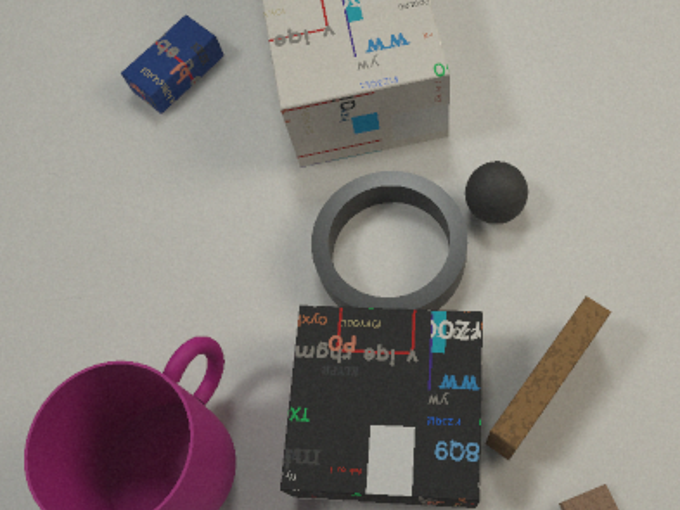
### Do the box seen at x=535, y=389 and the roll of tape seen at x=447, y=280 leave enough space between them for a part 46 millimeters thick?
yes

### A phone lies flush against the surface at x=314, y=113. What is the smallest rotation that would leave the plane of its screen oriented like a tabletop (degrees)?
90

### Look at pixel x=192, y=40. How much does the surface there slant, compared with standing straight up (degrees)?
89

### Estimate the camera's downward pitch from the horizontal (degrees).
66

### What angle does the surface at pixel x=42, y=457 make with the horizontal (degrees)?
90

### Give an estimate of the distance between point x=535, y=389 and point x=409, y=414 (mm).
69

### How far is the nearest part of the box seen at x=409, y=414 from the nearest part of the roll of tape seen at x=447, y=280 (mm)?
4

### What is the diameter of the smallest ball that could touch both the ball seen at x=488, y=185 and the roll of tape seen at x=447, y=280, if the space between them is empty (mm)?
7

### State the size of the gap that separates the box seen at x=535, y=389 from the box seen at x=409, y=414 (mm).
5

